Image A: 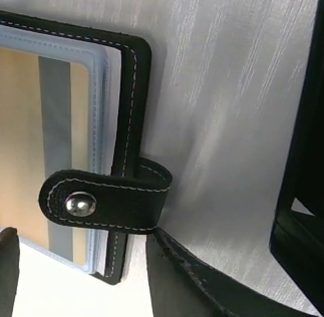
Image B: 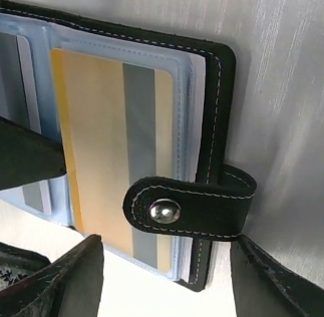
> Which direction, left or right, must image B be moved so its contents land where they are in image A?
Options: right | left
left
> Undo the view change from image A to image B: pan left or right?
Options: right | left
right
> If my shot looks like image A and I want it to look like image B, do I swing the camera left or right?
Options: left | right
left
